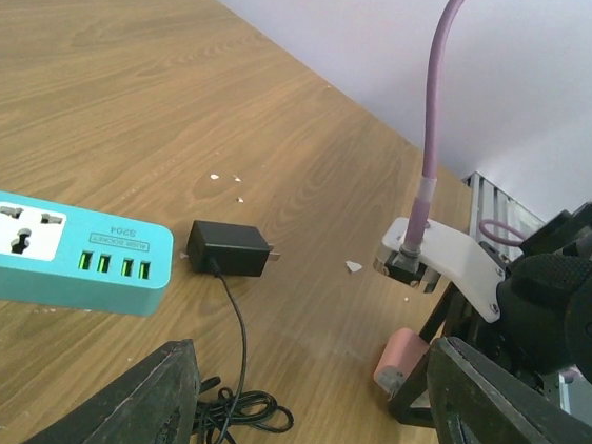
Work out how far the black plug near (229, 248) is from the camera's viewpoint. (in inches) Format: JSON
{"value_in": 11.0}
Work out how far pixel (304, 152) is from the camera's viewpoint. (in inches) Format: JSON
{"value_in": 18.6}
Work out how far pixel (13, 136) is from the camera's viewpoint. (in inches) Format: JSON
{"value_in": 11.7}
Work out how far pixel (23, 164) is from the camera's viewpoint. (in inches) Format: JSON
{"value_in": 11.2}
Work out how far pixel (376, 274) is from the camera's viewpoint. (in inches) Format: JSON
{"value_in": 15.4}
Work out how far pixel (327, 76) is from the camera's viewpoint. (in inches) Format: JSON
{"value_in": 26.6}
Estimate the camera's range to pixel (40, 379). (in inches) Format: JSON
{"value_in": 8.2}
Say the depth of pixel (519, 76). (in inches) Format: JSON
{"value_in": 22.8}
